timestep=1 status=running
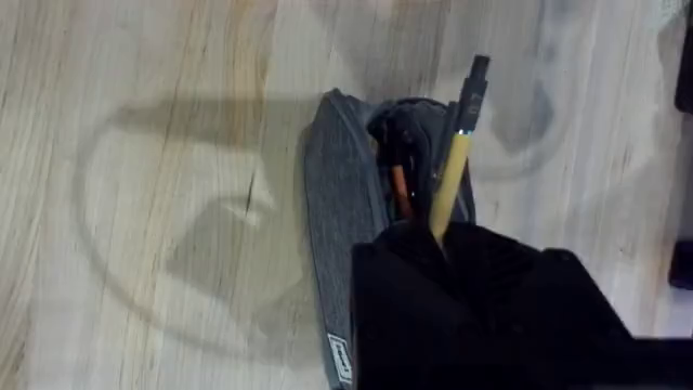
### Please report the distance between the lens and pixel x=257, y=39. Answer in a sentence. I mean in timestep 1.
The camera is 30 centimeters from pixel x=257, y=39.

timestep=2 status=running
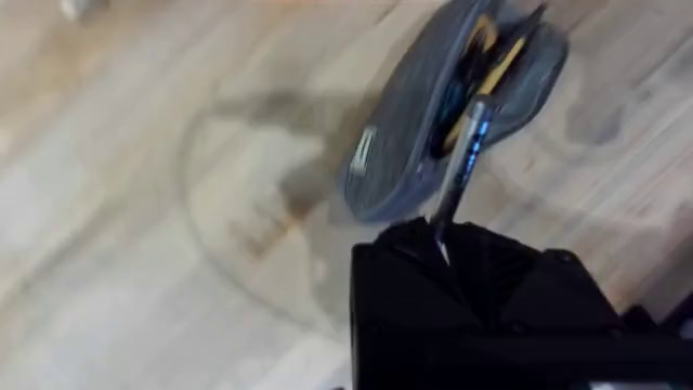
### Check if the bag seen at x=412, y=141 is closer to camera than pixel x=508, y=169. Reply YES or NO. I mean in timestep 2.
YES

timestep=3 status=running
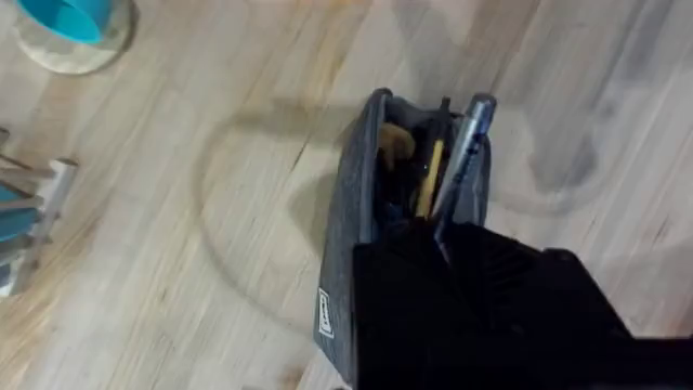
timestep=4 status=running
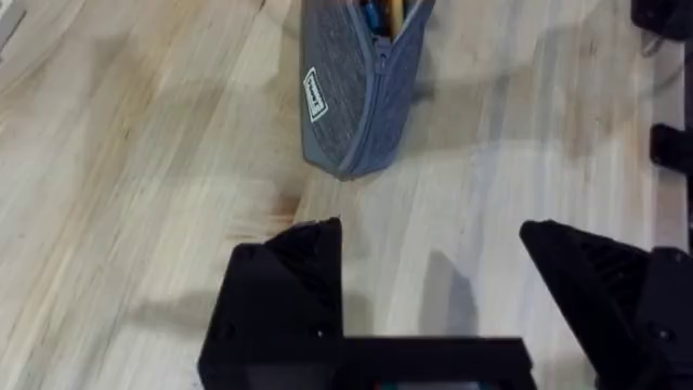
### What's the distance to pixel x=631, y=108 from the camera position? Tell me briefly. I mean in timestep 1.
37 centimeters from the camera.

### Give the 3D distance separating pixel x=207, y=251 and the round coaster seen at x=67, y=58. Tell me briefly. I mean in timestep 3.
Somewhere around 21 centimeters.

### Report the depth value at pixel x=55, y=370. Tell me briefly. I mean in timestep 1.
28 centimeters from the camera.

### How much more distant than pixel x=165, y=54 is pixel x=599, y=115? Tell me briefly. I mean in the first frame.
8 centimeters farther.

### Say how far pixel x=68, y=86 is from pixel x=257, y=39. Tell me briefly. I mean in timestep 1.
~14 centimeters

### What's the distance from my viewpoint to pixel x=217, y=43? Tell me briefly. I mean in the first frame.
29 centimeters.

